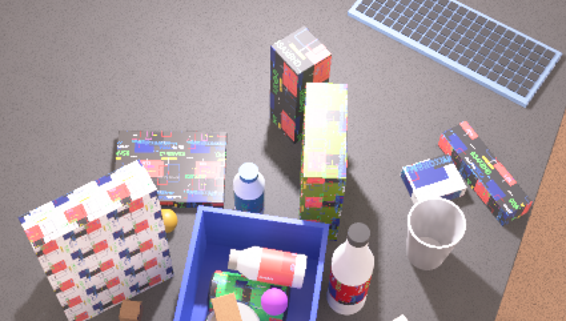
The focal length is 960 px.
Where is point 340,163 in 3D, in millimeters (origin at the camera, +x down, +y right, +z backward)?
(4, 82, -1407)

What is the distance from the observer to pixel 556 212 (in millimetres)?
2515

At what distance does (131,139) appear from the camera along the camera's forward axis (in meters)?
1.638

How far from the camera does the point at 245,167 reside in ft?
4.910

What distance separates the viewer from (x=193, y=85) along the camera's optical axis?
1721 mm

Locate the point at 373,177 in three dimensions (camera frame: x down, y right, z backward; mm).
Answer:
(29, 150, -1632)

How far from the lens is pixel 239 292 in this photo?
4.756ft

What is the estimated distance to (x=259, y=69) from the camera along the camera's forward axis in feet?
5.708

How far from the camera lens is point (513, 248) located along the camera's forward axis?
1572 mm

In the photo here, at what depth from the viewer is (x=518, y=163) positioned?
1.651m

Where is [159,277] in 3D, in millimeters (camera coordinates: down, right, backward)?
(185, -195, -1508)

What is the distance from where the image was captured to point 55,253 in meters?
1.273
